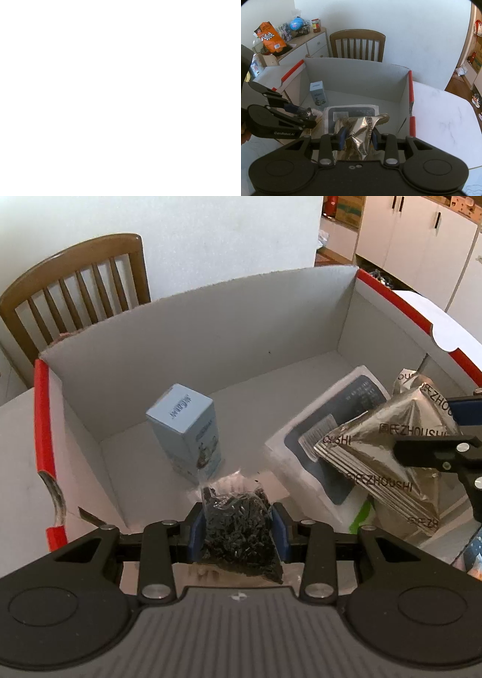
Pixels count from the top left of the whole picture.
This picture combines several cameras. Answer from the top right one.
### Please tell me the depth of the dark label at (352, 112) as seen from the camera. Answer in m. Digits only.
0.207

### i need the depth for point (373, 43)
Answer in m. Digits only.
0.826

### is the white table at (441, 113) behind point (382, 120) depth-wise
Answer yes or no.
Yes.

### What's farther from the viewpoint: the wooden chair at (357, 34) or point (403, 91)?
wooden chair at (357, 34)

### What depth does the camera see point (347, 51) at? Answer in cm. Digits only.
91.6

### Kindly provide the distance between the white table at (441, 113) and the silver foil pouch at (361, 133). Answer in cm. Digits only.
27.5

